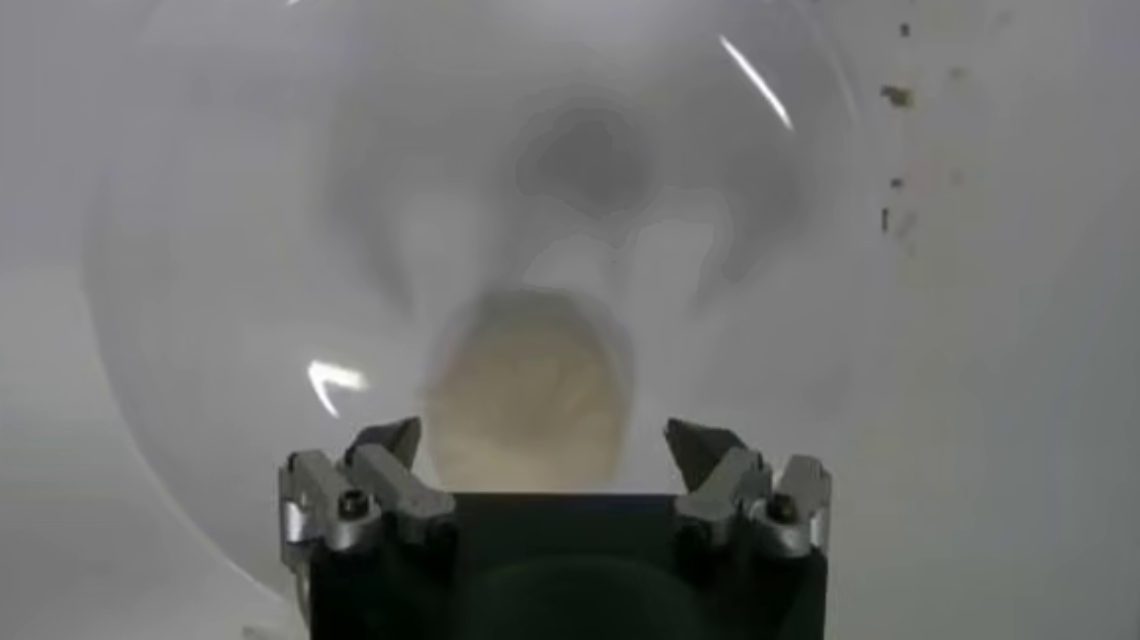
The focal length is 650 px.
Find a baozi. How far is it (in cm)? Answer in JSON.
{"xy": [528, 392], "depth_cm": 28.1}
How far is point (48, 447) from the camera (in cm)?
26.9
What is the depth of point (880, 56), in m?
0.28
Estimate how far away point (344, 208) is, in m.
0.27
